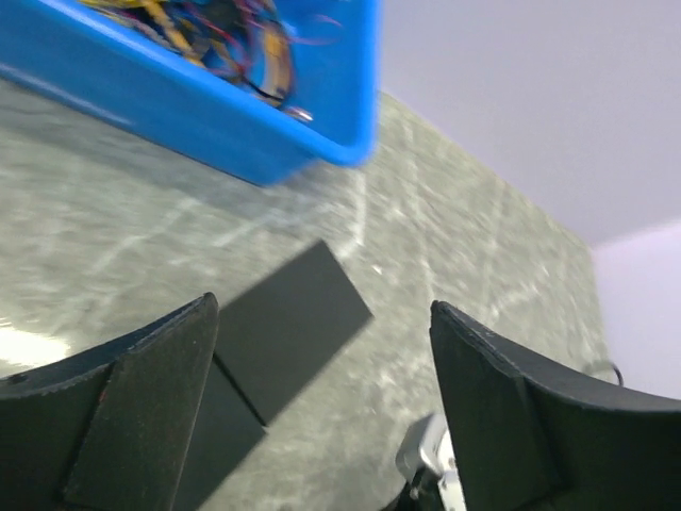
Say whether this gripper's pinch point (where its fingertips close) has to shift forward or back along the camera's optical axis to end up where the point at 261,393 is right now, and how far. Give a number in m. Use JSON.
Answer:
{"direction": "forward", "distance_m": 0.187}

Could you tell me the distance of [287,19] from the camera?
507mm

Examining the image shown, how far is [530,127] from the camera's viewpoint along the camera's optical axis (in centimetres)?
65.4

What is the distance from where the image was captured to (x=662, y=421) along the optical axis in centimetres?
4.4

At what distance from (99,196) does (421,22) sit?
0.433 metres

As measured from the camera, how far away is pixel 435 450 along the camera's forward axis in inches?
9.48

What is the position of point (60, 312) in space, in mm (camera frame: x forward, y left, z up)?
(291, 197, -38)

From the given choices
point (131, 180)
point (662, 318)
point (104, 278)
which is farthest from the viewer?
point (662, 318)

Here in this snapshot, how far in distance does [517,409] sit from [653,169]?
826mm

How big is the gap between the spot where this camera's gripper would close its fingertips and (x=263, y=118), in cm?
19.4

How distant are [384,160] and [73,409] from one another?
533 mm

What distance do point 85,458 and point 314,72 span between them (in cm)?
46.1

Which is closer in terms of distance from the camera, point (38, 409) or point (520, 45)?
point (38, 409)

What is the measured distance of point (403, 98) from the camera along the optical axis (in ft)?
2.073

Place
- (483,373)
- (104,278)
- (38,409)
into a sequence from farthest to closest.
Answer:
(104,278) → (483,373) → (38,409)

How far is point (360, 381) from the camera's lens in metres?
0.431

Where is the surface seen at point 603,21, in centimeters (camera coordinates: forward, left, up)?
(49.7, -31.9, 28.5)

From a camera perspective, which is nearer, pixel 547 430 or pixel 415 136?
pixel 547 430

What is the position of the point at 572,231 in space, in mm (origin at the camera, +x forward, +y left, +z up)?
(886, -501, 57)

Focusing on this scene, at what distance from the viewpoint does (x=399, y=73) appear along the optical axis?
59.5 centimetres

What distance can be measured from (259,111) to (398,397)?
326mm

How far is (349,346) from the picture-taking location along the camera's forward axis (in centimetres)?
43.6

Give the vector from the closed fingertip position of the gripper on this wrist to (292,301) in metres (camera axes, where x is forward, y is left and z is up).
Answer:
(0.231, 0.037, -0.022)

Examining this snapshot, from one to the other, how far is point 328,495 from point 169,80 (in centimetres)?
36.2

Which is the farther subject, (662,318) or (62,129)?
(662,318)

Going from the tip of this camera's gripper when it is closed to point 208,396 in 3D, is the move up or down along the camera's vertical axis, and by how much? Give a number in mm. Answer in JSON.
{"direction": "down", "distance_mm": 85}

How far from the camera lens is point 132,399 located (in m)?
0.089
